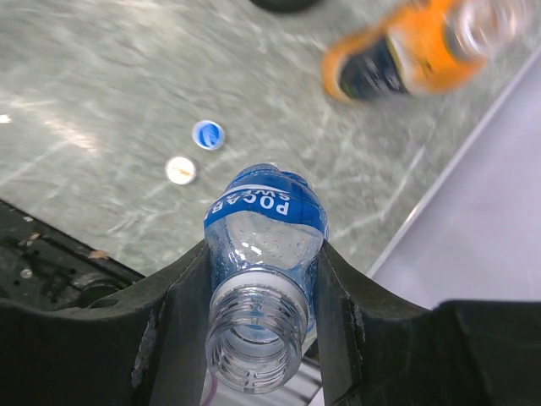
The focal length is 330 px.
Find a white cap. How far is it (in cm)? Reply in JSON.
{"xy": [181, 169], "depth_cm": 35.5}
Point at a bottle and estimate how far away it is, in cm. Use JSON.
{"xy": [433, 44], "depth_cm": 18.3}
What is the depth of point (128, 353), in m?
0.061
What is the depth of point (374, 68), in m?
0.243
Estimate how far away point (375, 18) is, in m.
0.352
